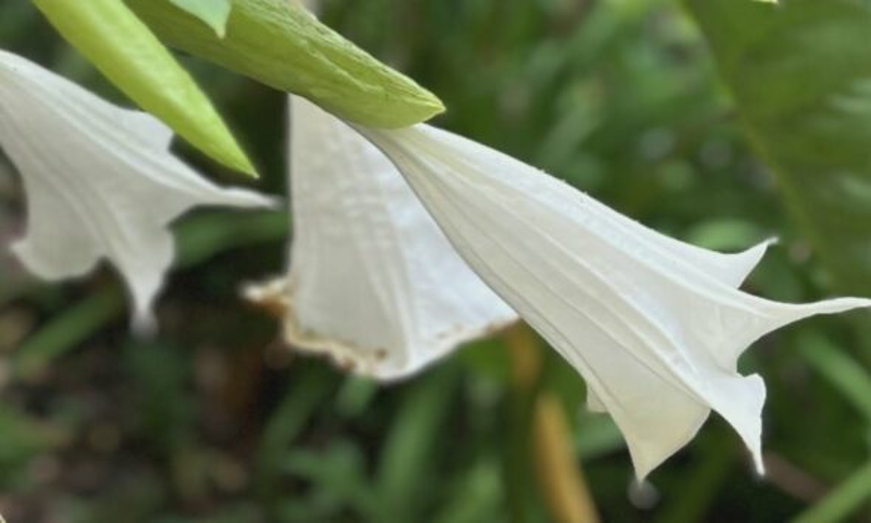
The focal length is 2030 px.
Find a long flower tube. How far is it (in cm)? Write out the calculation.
Pixel: (369, 262)
Edges: (290, 99), (428, 362)
Apparent span = √((428 − 290)² + (362 − 99)²) = 297 px
True span ≈ 12.0 cm
Depth = focal length × true span ÷ apparent span = 2030 × 12.0 ÷ 297 = 82.0 cm
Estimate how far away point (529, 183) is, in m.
0.690
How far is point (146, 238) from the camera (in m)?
0.800
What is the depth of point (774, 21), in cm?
87.7
